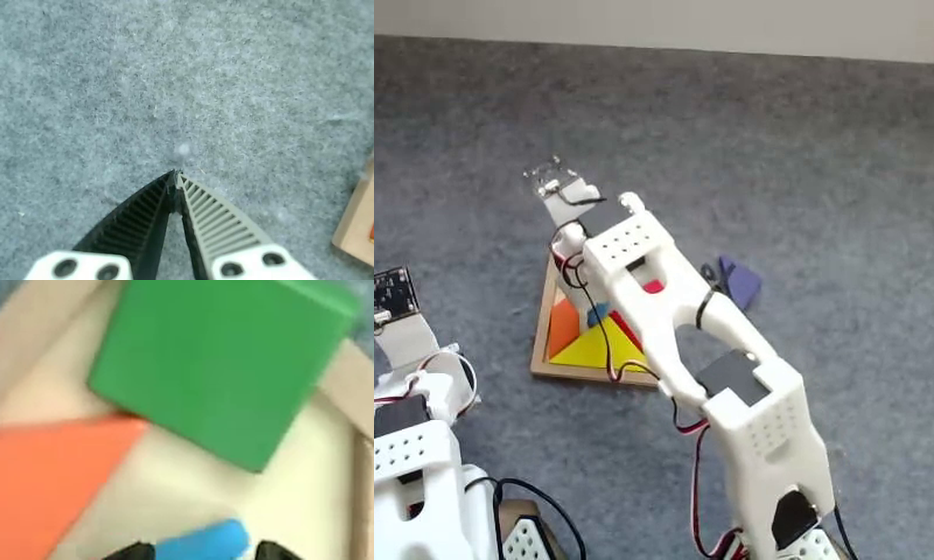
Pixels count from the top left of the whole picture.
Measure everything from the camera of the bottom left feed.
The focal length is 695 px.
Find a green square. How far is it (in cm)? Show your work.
Location: (220, 333)
Edge pixels: (122, 290), (313, 390)
Apparent size = √((313 − 122)² + (390 − 290)²) = 216 px
True size ≈ 3.6 cm
Distance = focal length × true size ÷ apparent size = 695 × 3.6 ÷ 216 = 11.6 cm
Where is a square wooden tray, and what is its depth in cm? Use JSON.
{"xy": [2, 333], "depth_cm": 12.2}
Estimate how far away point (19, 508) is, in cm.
13.0
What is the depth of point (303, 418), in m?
0.131
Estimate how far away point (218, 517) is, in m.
0.137
